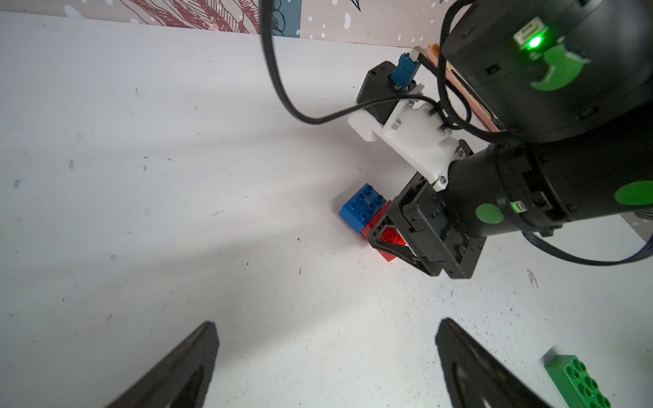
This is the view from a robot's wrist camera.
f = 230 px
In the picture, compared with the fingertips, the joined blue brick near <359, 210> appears higher.
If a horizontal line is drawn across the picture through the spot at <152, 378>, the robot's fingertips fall above it.
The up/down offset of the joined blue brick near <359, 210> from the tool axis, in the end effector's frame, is 44 millimeters down.
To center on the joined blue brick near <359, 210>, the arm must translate right.
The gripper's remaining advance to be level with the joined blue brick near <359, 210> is 172 millimeters.
